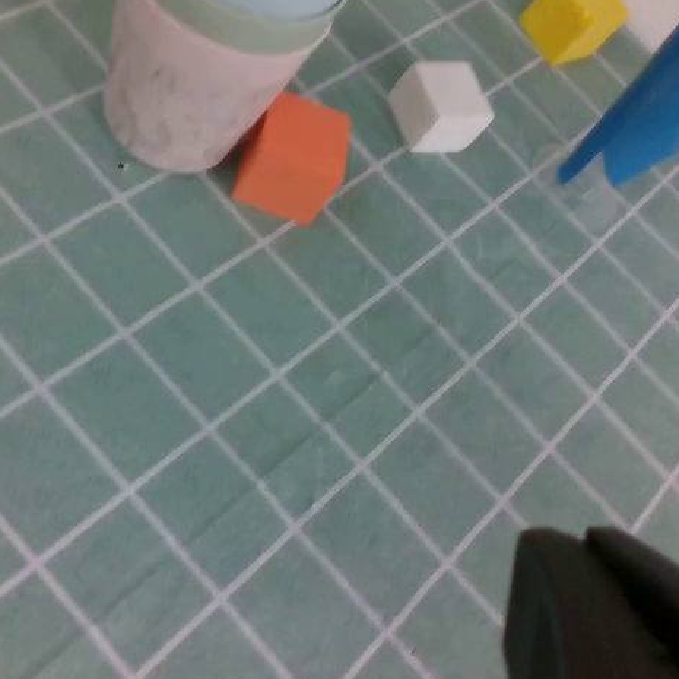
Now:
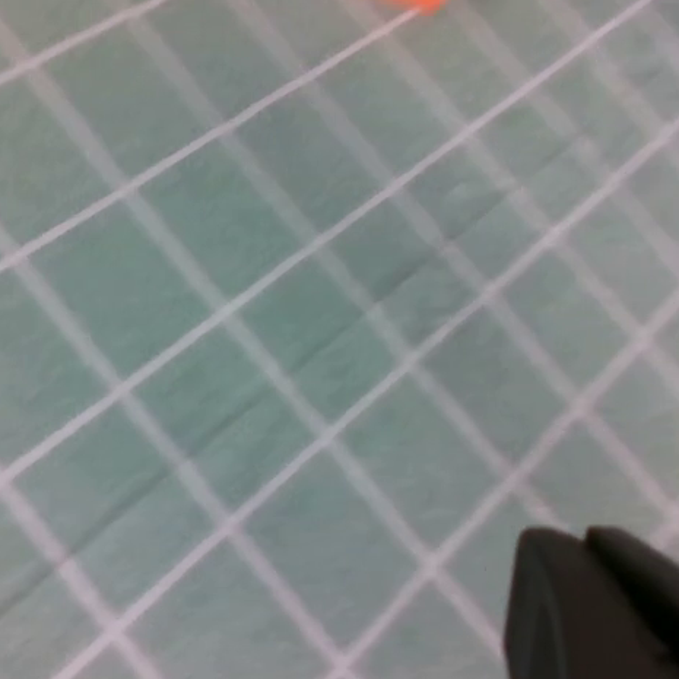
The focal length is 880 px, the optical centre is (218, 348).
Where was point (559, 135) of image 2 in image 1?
[415, 327]
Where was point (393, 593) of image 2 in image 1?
out of view
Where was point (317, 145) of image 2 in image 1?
[201, 345]
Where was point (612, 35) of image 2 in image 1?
[466, 236]
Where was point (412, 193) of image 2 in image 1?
[283, 385]
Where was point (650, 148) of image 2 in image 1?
[496, 336]
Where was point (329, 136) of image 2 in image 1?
[212, 337]
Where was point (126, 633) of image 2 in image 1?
out of view
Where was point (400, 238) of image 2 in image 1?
[271, 426]
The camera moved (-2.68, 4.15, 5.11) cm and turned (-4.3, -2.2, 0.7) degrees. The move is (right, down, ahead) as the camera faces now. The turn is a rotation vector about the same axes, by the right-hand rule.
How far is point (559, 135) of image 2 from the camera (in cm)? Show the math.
In image 1: (415, 327)
Lens distortion: small
Corrected for the turn = (415, 327) rotated by (4.3, 2.2, -0.7) degrees = (451, 258)
Shift in y = 258 − 135 = 123 px
Pixels from centre = 258 − 348 = -90 px
Depth = (focal length × move down − pixels from centre × move ahead) ÷ shift = (880 × 4.15 − (-90) × 5.11) ÷ 123 = (3652 − (-459.9)) ÷ 123 = 4111.9 ÷ 123 = 33.4 cm
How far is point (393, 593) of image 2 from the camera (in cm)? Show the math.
In image 1: out of view, so can't triangulate
Depth by eye ≈ 25.4 cm
